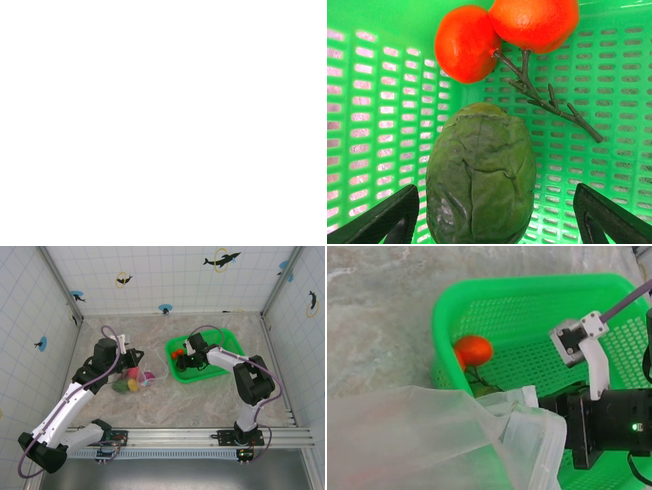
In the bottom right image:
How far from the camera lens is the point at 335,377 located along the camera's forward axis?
36.7 centimetres

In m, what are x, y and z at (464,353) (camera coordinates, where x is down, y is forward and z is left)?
(-0.016, 0.414, 0.026)

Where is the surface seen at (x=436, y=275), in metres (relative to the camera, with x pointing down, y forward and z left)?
(-0.115, 0.484, 0.064)

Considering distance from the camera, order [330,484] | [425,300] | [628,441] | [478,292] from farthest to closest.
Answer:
[425,300] > [478,292] > [330,484] > [628,441]

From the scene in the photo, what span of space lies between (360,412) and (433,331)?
107 millimetres

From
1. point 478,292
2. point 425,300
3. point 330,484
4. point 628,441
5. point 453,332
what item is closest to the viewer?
point 628,441

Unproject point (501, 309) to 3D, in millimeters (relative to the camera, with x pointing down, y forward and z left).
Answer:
(-66, 426, -15)

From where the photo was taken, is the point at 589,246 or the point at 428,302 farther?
the point at 589,246

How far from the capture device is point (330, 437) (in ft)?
1.122

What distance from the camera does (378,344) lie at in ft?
1.324

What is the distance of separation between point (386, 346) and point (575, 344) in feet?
0.655

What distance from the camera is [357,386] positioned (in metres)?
0.374

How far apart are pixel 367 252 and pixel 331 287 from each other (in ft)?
0.222

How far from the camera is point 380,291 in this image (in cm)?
43.1

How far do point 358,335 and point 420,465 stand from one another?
5.85 inches

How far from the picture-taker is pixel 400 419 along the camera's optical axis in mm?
369

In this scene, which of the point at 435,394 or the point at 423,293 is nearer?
the point at 435,394

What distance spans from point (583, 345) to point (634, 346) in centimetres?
28.1

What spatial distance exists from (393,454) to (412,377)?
0.296ft

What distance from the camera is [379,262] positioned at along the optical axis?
0.446 meters

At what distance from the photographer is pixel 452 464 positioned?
1.140ft

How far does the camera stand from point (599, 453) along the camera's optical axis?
32.7 cm

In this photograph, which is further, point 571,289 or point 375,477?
point 571,289
